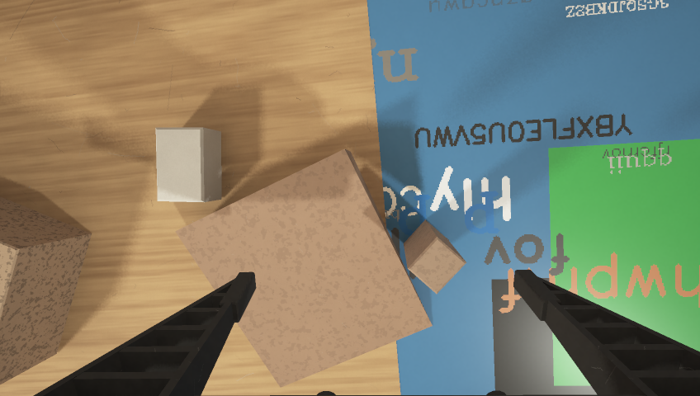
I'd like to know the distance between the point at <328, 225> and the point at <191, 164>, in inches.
3
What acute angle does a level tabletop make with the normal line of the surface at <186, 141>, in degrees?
90
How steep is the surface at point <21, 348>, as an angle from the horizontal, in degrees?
90
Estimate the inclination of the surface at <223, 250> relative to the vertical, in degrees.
76
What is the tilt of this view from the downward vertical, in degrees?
7
